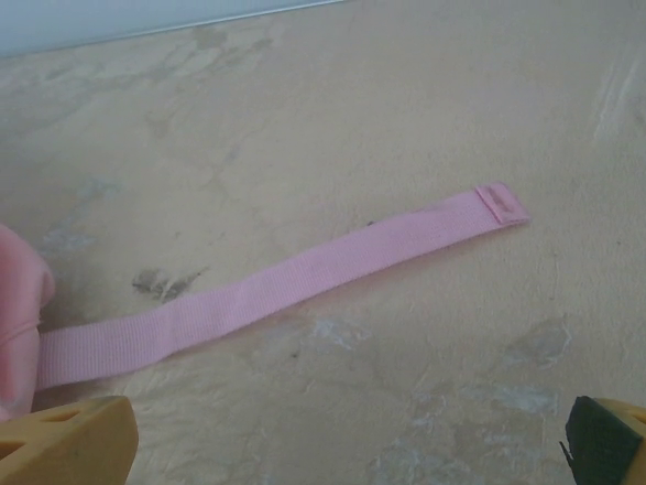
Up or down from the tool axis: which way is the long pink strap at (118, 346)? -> down
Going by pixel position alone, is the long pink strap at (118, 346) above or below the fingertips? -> above
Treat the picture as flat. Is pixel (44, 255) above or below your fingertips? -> above
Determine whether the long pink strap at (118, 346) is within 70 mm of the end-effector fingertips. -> no
